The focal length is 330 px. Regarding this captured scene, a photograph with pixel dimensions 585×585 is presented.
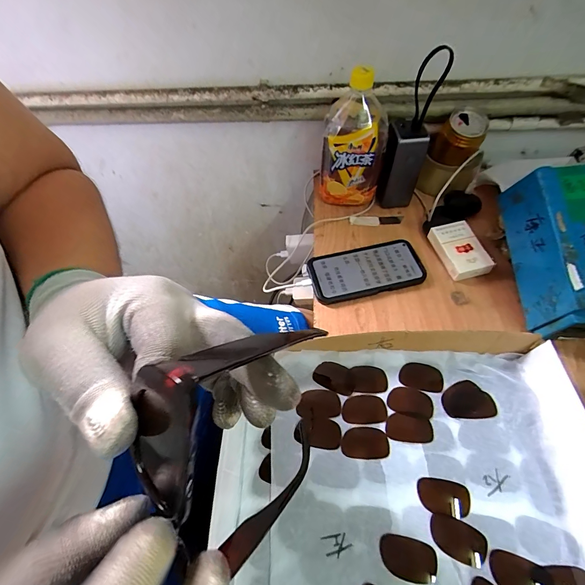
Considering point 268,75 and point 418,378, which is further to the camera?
point 268,75

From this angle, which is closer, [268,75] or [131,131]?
[268,75]

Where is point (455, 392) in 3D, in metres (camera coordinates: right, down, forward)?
(0.190, 0.116, 0.382)

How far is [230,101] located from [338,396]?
473mm

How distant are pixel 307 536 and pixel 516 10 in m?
0.719

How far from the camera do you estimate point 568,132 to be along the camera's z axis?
58.6 centimetres

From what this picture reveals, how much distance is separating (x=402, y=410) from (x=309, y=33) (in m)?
0.452

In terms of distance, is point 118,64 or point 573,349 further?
point 118,64

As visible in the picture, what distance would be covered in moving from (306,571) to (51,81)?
0.736 metres

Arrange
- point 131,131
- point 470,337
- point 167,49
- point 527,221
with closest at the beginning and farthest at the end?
point 470,337 → point 527,221 → point 167,49 → point 131,131

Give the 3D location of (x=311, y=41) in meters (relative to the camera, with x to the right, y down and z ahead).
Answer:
(0.023, -0.309, 0.404)

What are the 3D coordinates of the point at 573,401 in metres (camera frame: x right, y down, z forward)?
(0.296, 0.114, 0.345)

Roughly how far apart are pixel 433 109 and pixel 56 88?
607mm

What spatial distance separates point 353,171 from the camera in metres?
0.515

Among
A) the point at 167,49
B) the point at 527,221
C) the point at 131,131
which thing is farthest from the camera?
the point at 131,131

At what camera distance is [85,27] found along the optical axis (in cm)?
46.5

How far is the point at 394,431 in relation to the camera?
362mm

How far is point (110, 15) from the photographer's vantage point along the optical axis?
18.01 inches

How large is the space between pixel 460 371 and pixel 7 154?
0.480 meters

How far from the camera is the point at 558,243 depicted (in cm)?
37.2

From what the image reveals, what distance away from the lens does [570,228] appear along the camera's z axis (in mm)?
377

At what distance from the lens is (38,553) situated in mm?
126

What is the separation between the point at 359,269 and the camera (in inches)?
19.39
